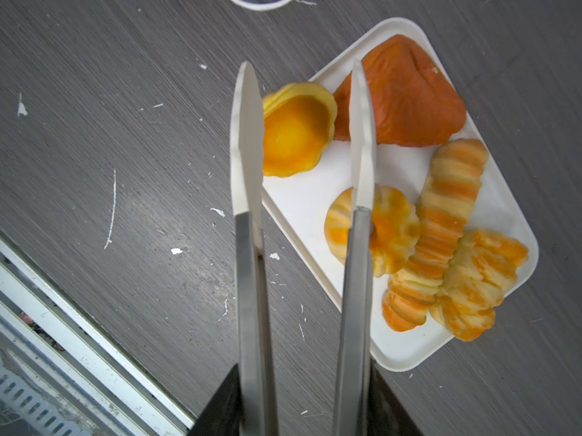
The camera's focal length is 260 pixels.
Next target the brown-orange triangle at (416, 100): what gripper-frame move gets the fingertips there in cm? Right: 10.1 centimeters, up: 8.3 centimeters and forward: 18.6 centimeters
I need the distance from the fingertips to the white tray at (299, 196). Answer in cm. 19.8 centimeters
